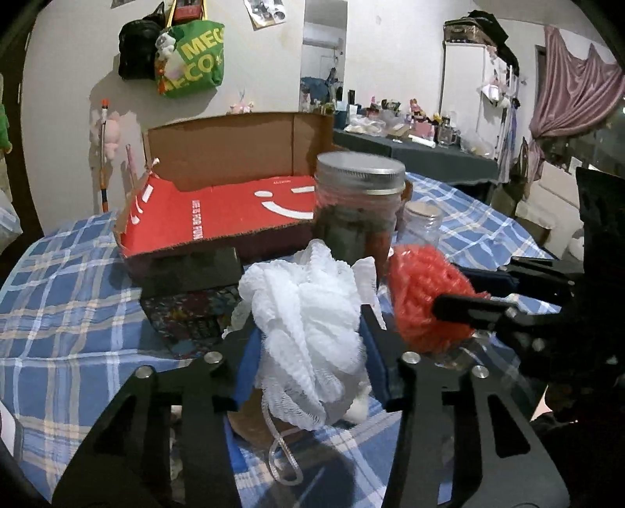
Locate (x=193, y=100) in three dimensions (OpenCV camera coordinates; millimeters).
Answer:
(-594, -755, 949)

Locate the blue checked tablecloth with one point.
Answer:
(70, 313)

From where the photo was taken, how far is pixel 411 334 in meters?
0.135

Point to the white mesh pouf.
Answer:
(309, 332)

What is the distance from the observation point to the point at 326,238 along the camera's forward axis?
0.502 feet

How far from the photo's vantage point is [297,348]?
0.092m

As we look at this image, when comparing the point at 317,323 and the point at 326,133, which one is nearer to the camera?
the point at 317,323

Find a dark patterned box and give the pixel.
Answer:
(188, 313)

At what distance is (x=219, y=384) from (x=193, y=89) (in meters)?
1.227

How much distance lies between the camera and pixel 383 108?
1337 mm

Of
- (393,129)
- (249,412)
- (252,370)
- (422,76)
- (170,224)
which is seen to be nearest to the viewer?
(252,370)

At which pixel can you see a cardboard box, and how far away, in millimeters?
(234, 145), 408 millimeters

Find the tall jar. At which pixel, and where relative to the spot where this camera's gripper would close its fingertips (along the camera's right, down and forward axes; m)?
[358,207], offset (0.027, -0.058, 0.001)

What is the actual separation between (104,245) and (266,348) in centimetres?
32.0

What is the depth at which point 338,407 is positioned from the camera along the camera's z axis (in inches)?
3.70

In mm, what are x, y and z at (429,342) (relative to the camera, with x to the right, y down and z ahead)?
(77, 60, 134)

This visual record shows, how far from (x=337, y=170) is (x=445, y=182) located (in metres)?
1.228

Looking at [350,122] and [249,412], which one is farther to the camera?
[350,122]

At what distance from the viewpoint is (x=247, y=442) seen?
106 mm

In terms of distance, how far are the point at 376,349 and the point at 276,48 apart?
1.446 meters

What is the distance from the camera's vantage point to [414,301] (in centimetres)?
13.6

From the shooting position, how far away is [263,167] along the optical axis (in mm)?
456
